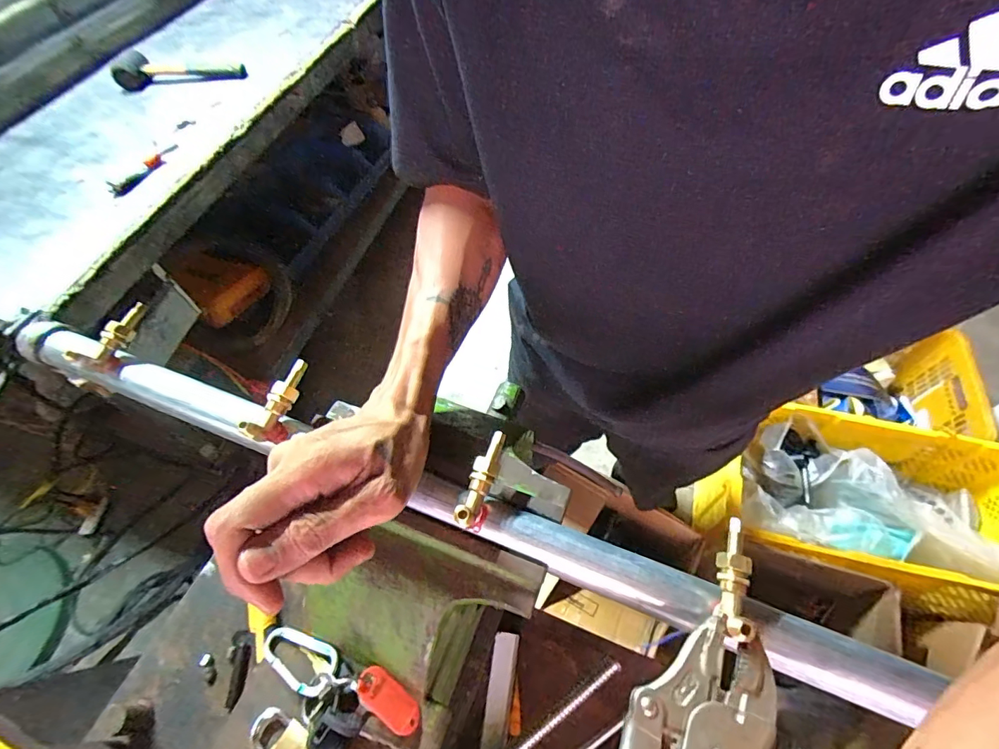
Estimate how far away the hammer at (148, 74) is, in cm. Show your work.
Edges: (110, 71), (247, 71)
True size across the view ≈ 35.1 cm
Apparent size = 247 - 110 = 137 px
Focal length ≈ 460 px
Distance from the camera = focal length × true size / apparent size = 460 × 35.1 / 137 = 117.9 cm
